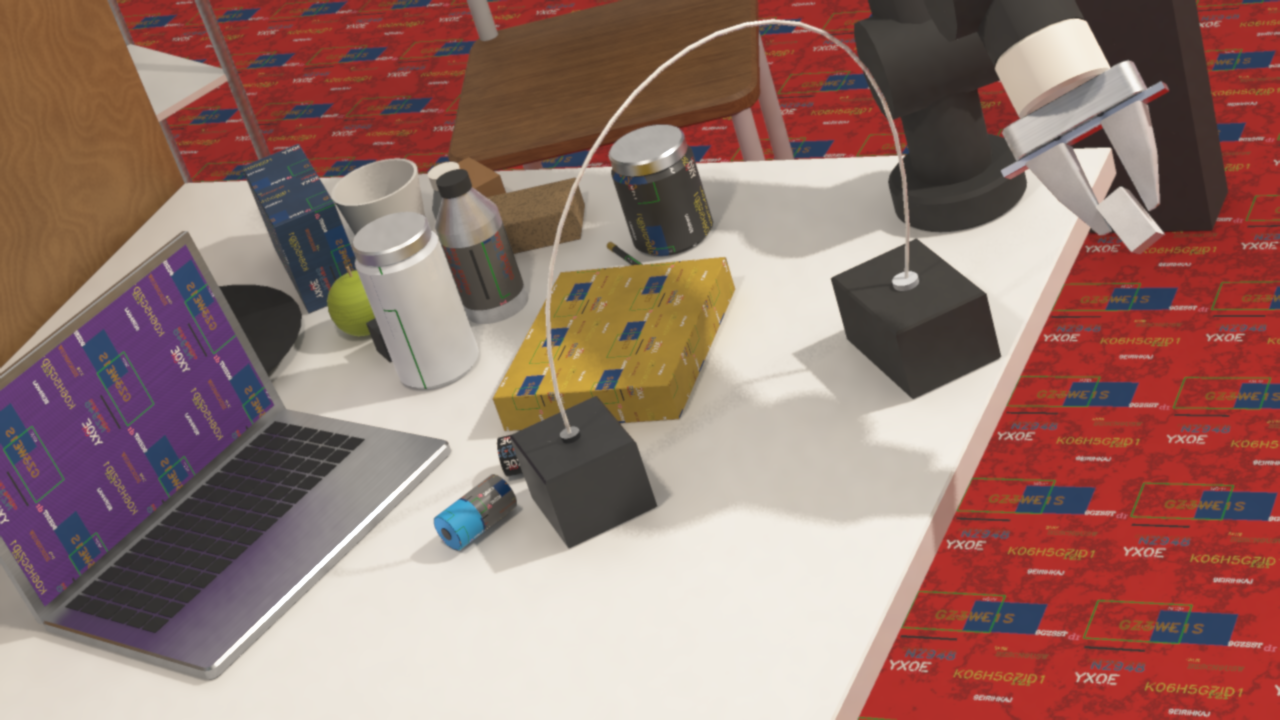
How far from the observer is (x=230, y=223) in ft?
8.396

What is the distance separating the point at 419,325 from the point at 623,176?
0.241 metres

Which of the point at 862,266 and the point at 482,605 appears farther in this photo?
the point at 862,266

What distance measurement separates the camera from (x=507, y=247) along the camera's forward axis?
2.211 metres

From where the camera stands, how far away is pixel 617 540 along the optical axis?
188.9cm

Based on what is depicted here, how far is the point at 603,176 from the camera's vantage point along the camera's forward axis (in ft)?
7.922

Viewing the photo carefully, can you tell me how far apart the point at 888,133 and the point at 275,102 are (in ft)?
4.639

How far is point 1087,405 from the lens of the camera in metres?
3.271

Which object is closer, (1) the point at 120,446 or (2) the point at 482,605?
(2) the point at 482,605

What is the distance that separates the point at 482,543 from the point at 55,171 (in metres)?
0.817

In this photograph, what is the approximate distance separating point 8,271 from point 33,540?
21.10 inches

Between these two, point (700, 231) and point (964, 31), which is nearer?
point (964, 31)

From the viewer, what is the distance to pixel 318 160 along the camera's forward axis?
460.5 centimetres

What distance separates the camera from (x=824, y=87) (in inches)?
168.53

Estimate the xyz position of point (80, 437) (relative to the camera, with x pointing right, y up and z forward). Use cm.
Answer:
(-46.2, -6.4, 202.2)

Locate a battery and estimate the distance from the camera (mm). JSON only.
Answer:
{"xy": [475, 512], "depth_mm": 1928}

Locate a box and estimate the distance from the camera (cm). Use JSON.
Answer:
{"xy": [540, 215], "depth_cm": 230.8}

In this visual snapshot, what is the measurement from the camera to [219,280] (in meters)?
2.454

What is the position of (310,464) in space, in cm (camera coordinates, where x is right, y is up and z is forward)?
(-28.0, -8.9, 208.3)
